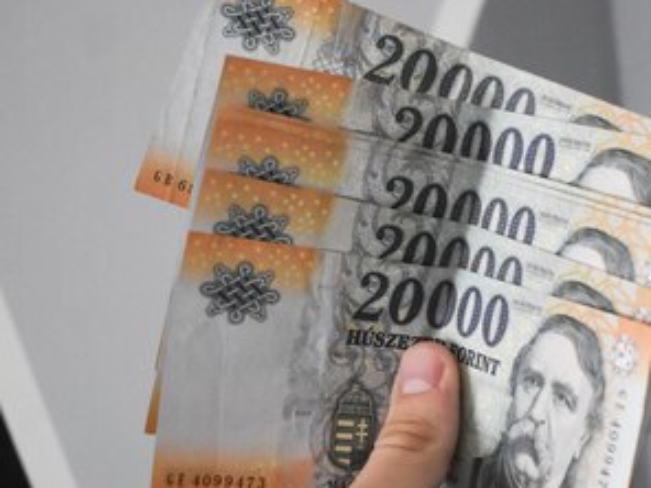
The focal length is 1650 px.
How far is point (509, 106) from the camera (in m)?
0.469
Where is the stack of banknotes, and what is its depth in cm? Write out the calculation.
Position in the image: (405, 256)
Edges: (172, 84), (638, 445)
Size in pixels = √((638 − 172)² + (445 − 84)²) = 589 px
Physical size ≈ 16.5 cm
Depth = focal length × physical size / size in pixels = 1650 × 16.5 / 589 = 46.2 cm
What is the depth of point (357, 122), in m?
0.467
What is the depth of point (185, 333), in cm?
45.1
